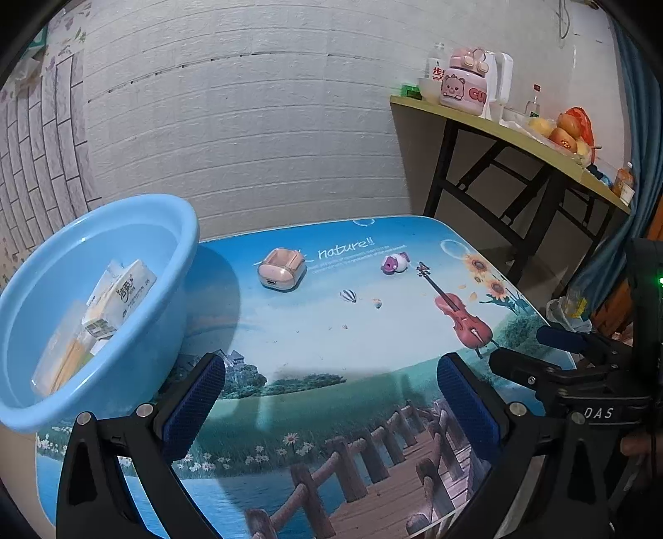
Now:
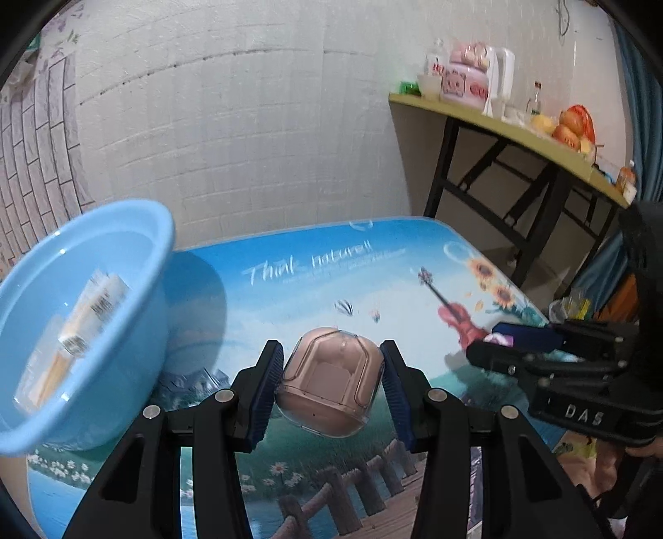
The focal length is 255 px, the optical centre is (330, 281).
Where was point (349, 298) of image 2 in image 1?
[353, 288]
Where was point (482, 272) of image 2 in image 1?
[476, 267]
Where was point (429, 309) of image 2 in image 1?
[426, 298]
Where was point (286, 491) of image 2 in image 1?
[297, 460]
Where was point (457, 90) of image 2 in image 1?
[456, 93]
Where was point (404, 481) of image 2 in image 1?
[405, 451]
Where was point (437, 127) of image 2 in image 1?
[437, 129]
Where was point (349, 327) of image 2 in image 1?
[353, 313]
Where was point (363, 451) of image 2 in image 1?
[367, 423]
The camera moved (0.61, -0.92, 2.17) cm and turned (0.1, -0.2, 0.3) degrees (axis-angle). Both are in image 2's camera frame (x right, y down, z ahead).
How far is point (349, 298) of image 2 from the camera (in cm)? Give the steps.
Match in image 1: (353, 288)
Lens distortion: small
Corrected for the turn = (353, 288) rotated by (-0.1, 0.2, -0.3) degrees = (354, 288)
Shift in y = 288 - 298 = -10 px
Pixels from centre = 288 - 281 = 7 px
Depth = (focal length * move down - pixels from centre * move ahead) / shift = (255 * (-0.92) - 7 * 2.17) / (-10) = (-234.6 - 15.19) / (-10) = -249.79 / (-10) = 25.0 cm
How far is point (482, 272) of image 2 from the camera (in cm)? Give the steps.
Match in image 1: (476, 267)
Lens distortion: too large to triangulate
Estimated depth: about 28.7 cm
